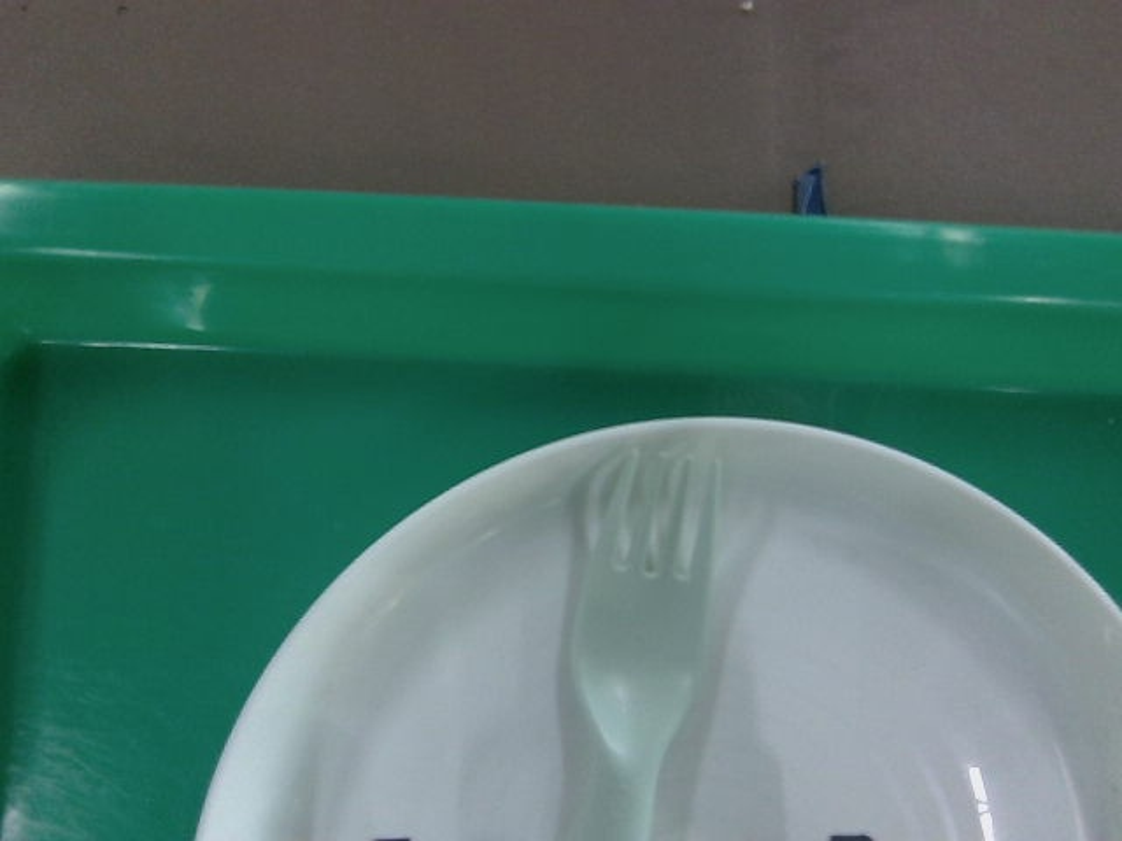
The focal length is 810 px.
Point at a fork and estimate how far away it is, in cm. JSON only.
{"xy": [637, 640], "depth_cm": 15.4}
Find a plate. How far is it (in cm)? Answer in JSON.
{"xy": [917, 673], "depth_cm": 15.6}
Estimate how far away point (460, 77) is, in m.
0.17
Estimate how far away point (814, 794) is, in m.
0.15
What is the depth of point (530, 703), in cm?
15.3
